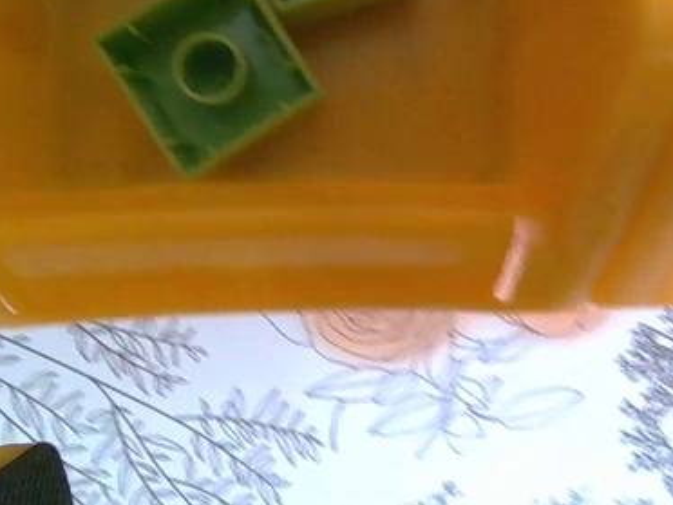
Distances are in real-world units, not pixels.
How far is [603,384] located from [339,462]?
0.214ft

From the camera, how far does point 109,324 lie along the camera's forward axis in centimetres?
16.5

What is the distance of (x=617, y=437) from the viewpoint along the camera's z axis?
0.166 m

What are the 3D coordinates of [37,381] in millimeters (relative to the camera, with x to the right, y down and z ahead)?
(-67, 29, 166)

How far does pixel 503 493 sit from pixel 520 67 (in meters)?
0.099

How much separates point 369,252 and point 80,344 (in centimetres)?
7.9

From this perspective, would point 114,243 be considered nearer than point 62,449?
Yes

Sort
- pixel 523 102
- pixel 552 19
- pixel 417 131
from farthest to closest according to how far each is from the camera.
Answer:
pixel 417 131 → pixel 523 102 → pixel 552 19

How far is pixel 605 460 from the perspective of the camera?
0.167m

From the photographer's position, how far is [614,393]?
6.51 inches

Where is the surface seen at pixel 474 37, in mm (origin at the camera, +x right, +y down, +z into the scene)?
(31, -49, 155)

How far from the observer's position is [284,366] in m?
0.165

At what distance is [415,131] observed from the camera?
0.516ft

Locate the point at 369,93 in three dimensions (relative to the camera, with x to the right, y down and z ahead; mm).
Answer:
(8, -36, 156)

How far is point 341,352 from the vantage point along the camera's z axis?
16.5 cm

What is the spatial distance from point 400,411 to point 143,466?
0.060 metres

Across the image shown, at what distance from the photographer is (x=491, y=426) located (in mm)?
166

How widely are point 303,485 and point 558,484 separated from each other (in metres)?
0.061

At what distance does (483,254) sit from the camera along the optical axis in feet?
0.399

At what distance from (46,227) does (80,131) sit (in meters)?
0.047

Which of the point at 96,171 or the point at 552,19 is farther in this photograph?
the point at 96,171

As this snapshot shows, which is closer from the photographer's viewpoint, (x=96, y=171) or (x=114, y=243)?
(x=114, y=243)

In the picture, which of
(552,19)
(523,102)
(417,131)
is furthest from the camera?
(417,131)
